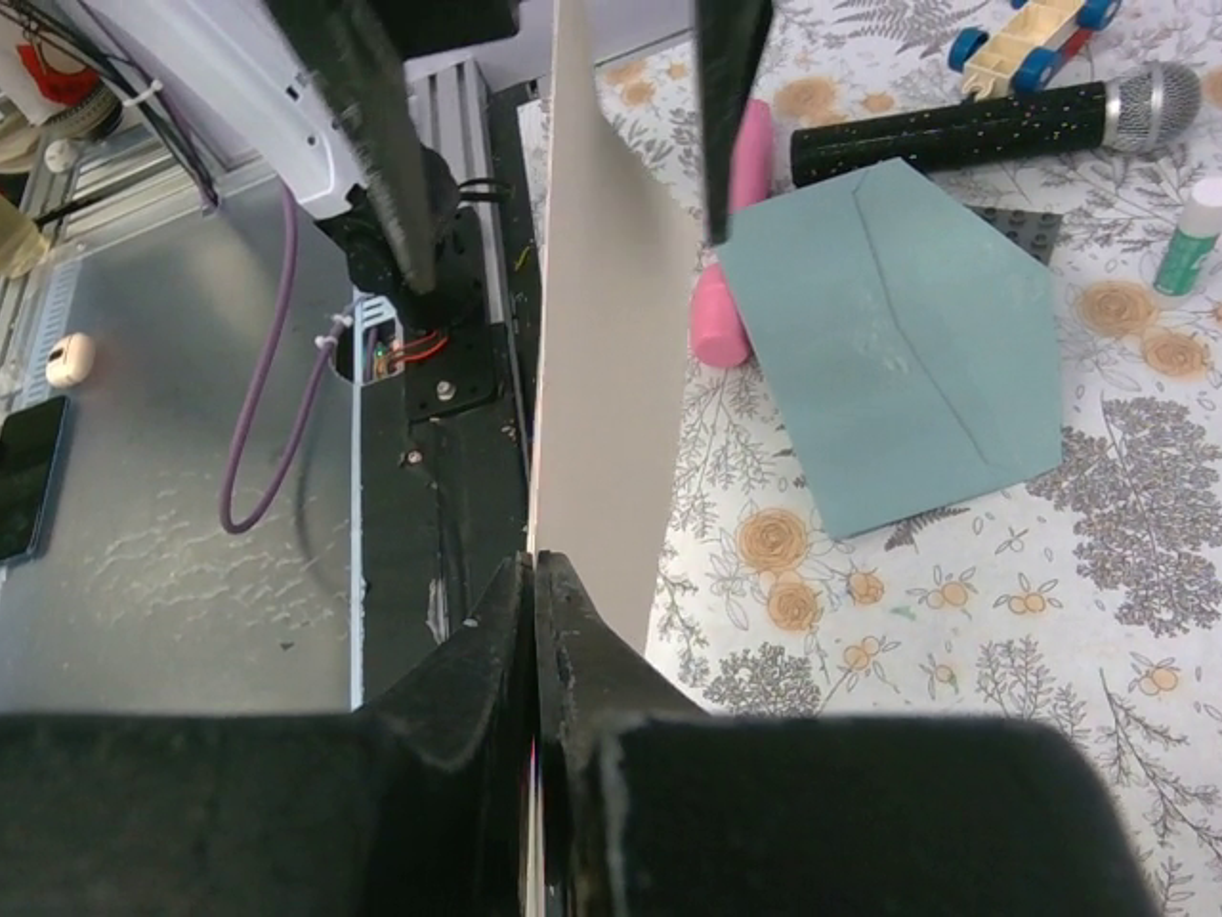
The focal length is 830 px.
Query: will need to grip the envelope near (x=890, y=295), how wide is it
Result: 16.4 centimetres
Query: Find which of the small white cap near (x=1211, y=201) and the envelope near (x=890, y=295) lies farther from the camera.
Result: The envelope
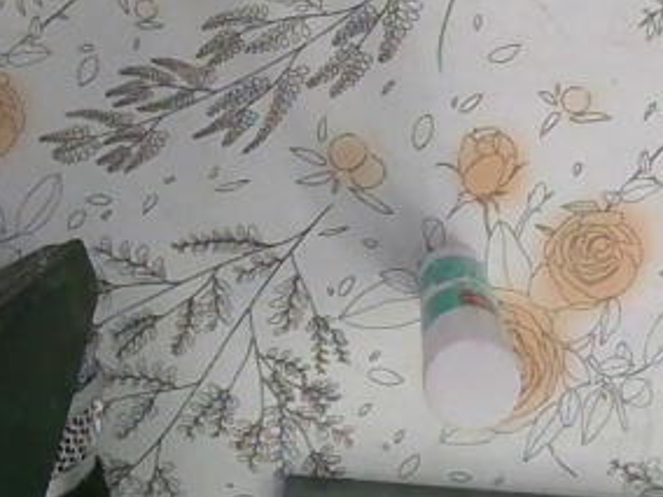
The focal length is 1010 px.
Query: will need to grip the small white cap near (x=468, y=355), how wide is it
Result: 1.9 centimetres
